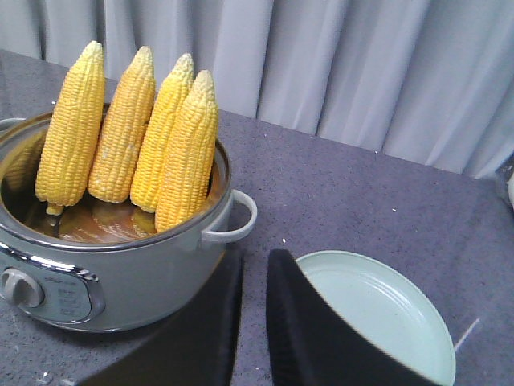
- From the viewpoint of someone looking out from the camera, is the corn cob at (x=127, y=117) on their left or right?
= left
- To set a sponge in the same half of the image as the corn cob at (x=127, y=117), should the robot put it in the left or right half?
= left
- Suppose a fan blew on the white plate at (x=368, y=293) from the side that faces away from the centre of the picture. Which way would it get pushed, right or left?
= left
